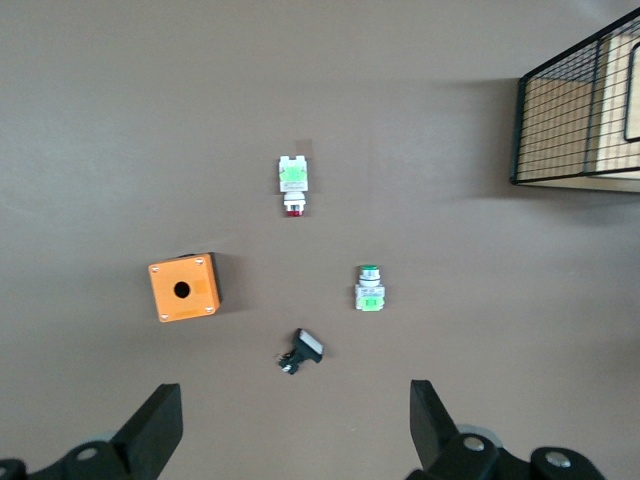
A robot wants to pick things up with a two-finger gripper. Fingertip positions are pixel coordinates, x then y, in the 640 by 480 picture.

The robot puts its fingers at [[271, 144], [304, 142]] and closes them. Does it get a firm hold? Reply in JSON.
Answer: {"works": false, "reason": "misses"}

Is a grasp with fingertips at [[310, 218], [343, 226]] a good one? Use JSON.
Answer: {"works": false, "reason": "misses"}

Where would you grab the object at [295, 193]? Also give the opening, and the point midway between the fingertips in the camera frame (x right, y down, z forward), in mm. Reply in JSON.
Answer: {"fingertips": [[274, 186], [312, 185]], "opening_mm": 55, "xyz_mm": [-42, -82, 550]}

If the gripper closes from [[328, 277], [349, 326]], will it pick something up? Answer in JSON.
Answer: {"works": false, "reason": "misses"}

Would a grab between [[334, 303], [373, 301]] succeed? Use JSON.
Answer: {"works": false, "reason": "finger_hits_object"}

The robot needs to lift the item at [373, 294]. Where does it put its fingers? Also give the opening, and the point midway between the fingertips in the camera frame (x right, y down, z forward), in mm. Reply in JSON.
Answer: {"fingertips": [[348, 286], [386, 285]], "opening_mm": 57, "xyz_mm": [66, 62, 572]}

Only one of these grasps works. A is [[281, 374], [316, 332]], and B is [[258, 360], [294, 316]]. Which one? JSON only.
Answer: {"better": "A", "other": "misses"}

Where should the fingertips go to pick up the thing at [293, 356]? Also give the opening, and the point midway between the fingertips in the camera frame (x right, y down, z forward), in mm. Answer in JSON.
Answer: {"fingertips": [[280, 336], [323, 366]], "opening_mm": 80, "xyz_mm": [-31, 159, 574]}

